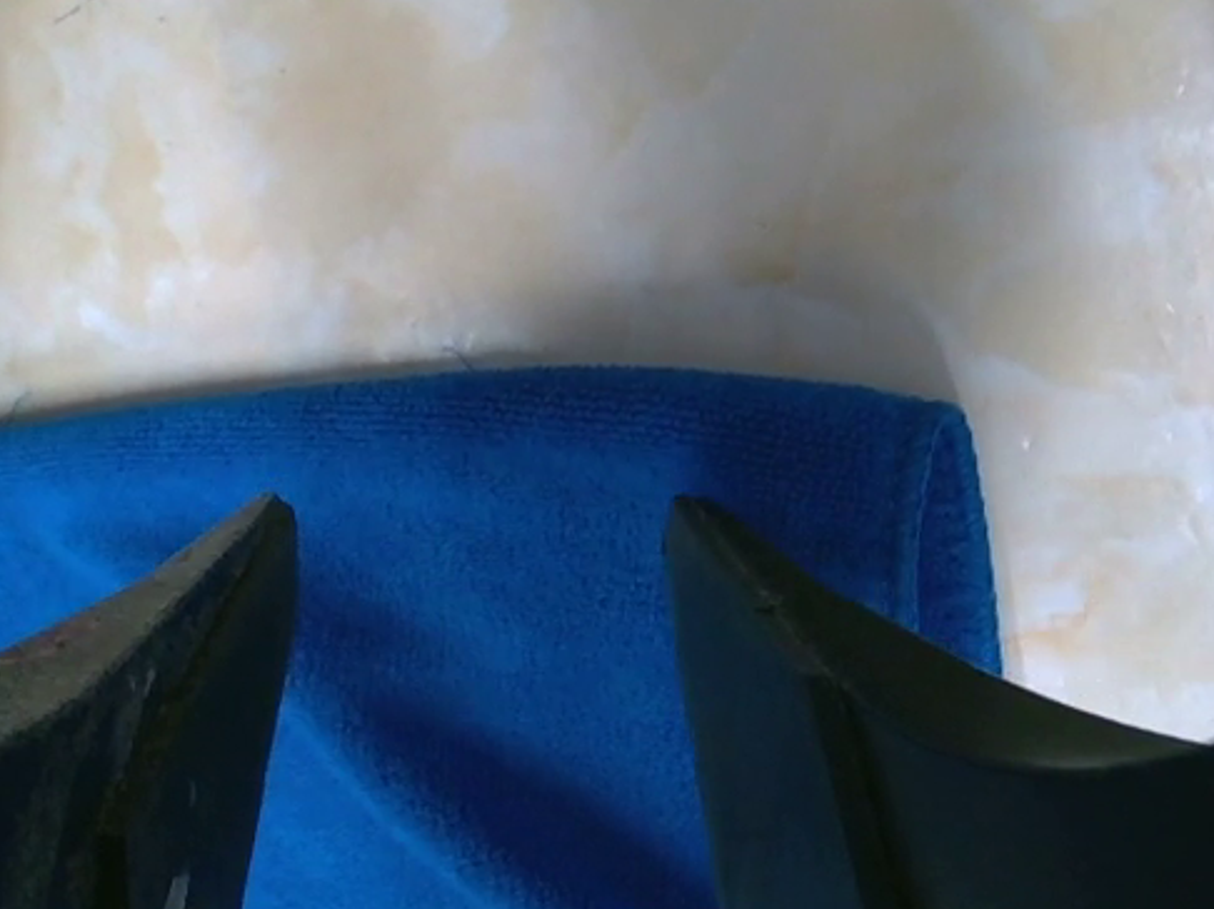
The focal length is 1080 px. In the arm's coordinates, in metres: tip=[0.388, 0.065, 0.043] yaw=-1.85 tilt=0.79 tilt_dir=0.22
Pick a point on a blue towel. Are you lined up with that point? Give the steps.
Blue towel: at (480, 830)
Where the gripper would land, going straight down: (547, 478)
Error right in the image: about -0.009 m
Error up in the image: about -0.060 m
Image right, in the arm's axes = (cos(yaw), sin(yaw)) = (cos(-1.85), sin(-1.85)) = (-0.276, -0.961)
Image up, in the arm's axes = (-sin(yaw), cos(yaw)) = (0.961, -0.276)
Move = error right * image right + error up * image up = -0.009 * (-0.276, -0.961) + (-0.060) * (0.961, -0.276) = (-0.055, 0.025) m
Goal = tip + move = (0.388, 0.065) + (-0.055, 0.025) = (0.333, 0.090) m
Length of the move = sqrt((-0.055)^2 + 0.025^2) = 0.060 m
Lined up (within 0.02 m)? 0.060 >= 0.02, so no
